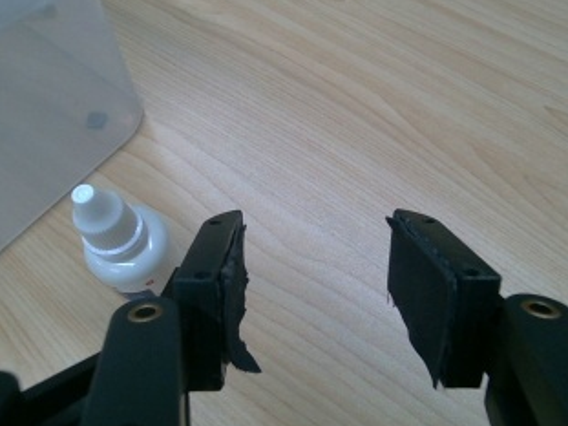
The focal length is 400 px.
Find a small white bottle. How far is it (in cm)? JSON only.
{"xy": [121, 229], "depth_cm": 12.4}
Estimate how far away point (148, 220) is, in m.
0.142
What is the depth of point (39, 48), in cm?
15.1
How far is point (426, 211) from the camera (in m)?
0.206
